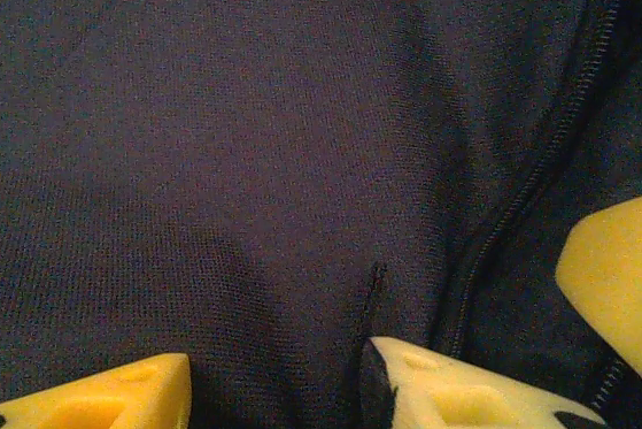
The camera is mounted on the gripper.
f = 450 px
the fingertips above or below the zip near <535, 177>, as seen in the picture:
below
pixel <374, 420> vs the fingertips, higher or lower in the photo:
lower
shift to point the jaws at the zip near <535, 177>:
2.8 inches right, then 0.9 inches up
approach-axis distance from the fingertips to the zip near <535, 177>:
1.8 inches
